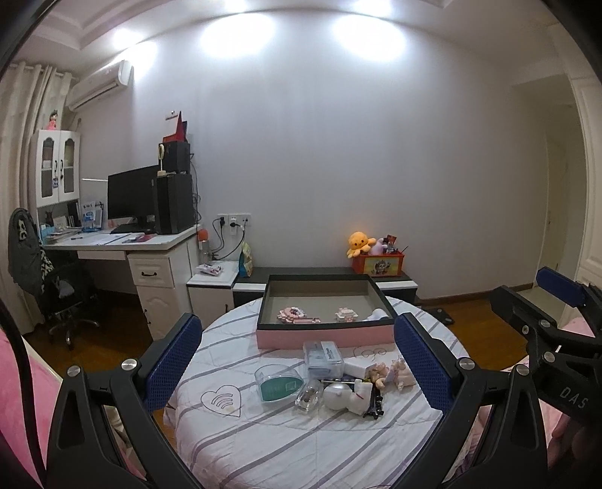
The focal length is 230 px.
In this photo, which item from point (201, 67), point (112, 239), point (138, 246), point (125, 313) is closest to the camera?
point (138, 246)

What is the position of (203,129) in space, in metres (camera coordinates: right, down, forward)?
(-0.654, -0.845, 1.406)

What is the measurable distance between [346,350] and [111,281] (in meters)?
2.33

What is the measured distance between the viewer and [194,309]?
1339mm

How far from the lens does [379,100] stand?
136.4 cm

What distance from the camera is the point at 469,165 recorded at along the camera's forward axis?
57.80 inches

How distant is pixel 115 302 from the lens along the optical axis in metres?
1.70

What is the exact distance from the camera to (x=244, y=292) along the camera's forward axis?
1.32 m

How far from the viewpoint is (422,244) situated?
1.64 metres

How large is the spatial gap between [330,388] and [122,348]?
1.62 m

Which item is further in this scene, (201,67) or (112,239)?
(201,67)

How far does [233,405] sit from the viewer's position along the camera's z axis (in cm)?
27.3

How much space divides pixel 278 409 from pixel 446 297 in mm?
2071

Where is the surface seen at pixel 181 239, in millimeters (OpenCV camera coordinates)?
(-671, -47, 1245)

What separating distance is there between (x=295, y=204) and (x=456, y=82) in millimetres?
1875

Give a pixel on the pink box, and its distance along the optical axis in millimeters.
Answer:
(324,335), 404 millimeters

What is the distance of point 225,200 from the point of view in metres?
1.54

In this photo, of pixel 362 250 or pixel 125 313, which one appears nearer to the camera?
pixel 362 250
